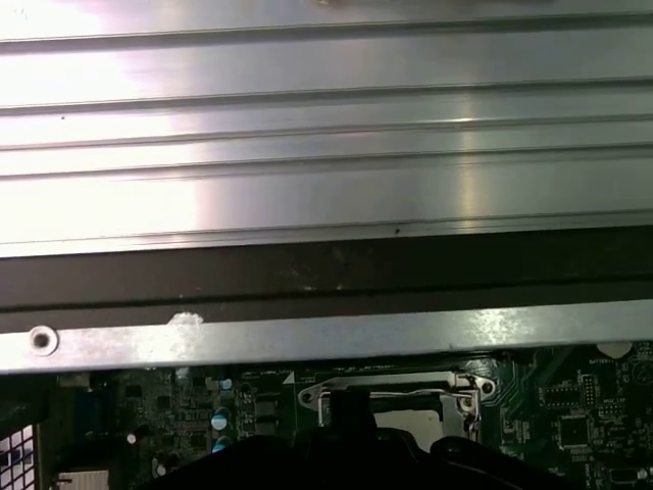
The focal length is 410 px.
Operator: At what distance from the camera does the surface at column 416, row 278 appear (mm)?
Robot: Roughly 63 mm from the viewpoint.
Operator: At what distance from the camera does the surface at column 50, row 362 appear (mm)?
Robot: Roughly 63 mm from the viewpoint.
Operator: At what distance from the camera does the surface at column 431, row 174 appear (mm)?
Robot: Roughly 237 mm from the viewpoint.
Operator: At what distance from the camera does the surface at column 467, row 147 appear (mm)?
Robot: Roughly 237 mm from the viewpoint.
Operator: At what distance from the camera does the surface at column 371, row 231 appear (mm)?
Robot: Roughly 239 mm from the viewpoint.
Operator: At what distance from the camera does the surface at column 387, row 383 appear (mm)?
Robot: Roughly 210 mm from the viewpoint.
